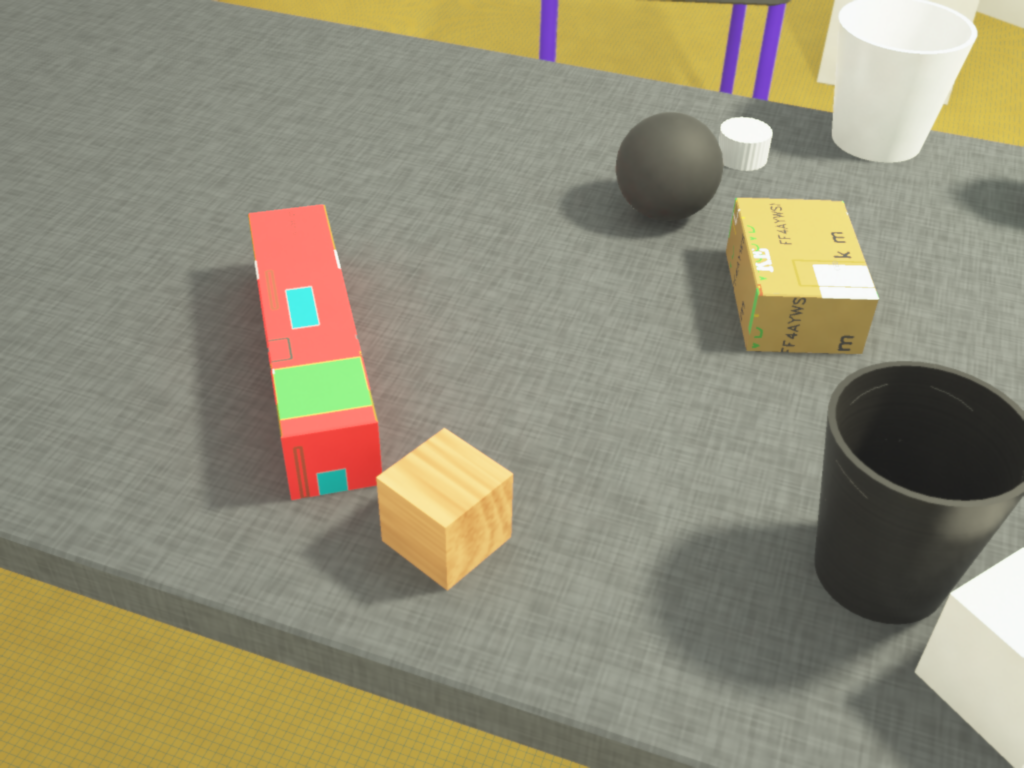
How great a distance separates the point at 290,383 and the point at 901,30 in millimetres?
516

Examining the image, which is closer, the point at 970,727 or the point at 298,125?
the point at 970,727

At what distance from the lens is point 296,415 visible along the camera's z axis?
19.93 inches

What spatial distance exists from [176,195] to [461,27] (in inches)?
85.66

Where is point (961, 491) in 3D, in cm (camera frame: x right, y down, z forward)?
(19.5, 4.7, 48.2)

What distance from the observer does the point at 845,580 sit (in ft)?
1.55

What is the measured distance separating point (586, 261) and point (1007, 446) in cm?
28.8

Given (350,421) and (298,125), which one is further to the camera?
(298,125)

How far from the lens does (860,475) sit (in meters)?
0.42

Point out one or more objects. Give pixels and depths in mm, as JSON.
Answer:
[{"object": "cup", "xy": [924, 451], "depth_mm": 489}, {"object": "ball", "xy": [669, 166], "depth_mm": 661}]

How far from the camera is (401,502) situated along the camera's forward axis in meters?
0.47

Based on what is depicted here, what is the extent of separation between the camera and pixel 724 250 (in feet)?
2.25

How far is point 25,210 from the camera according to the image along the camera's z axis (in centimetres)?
70.3

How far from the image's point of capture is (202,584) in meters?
0.49

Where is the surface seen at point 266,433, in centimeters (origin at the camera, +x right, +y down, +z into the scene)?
(-12.3, 2.5, 55.8)

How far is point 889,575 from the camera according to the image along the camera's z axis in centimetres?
45.2

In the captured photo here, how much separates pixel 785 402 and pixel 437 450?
19.9cm

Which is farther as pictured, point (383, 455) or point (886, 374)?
point (383, 455)
